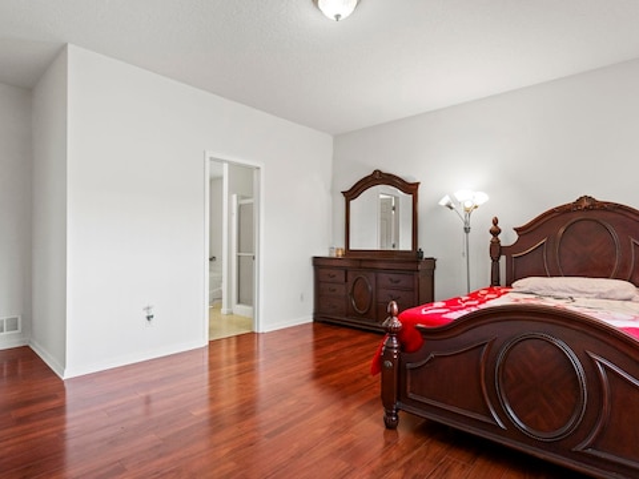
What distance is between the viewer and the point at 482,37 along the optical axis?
9.82ft

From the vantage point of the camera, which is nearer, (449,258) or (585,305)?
(585,305)

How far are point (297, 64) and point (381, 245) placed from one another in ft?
8.42

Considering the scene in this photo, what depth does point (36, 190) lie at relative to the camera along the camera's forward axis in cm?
383

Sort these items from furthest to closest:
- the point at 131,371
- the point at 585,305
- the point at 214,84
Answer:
the point at 214,84, the point at 131,371, the point at 585,305

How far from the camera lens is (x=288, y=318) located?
5.03 metres

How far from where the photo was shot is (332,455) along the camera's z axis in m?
2.03

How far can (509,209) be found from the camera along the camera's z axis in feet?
13.6

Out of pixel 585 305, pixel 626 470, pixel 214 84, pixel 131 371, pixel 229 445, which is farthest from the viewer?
pixel 214 84

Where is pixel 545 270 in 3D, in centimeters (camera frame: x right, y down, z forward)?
(213, 29, 371)

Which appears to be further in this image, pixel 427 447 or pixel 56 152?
pixel 56 152

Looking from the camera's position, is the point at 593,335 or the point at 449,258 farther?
the point at 449,258

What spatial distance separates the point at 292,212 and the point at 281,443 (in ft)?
11.0

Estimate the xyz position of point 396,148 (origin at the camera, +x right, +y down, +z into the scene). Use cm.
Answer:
(99, -119, 507)

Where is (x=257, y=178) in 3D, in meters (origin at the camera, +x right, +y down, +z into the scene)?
(-0.77, -0.75, 4.73)

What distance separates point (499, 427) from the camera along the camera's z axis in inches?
77.9

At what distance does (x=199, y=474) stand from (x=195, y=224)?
259cm

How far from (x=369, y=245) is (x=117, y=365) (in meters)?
3.27

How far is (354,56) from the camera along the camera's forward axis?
330 centimetres

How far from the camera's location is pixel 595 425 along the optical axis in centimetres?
175

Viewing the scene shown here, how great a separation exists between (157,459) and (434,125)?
432cm

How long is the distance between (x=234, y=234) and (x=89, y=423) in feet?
12.1

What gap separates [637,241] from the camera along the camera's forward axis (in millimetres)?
3290
